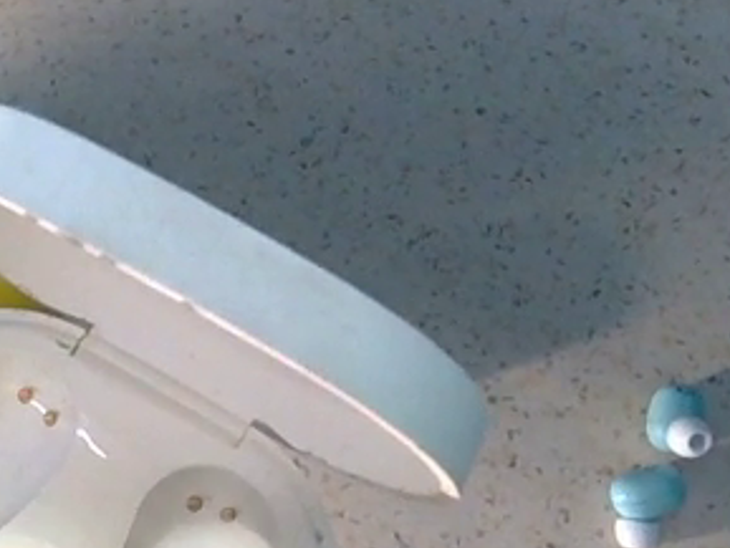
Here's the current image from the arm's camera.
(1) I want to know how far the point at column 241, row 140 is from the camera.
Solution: 14.3 inches
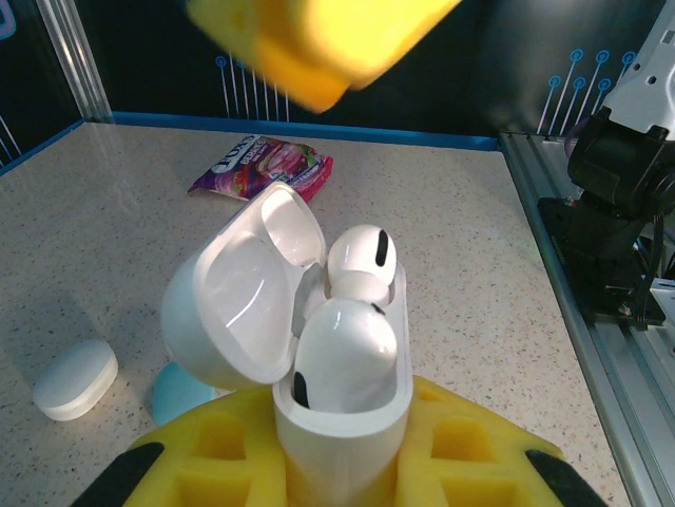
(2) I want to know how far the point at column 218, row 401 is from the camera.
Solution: 2.8 inches
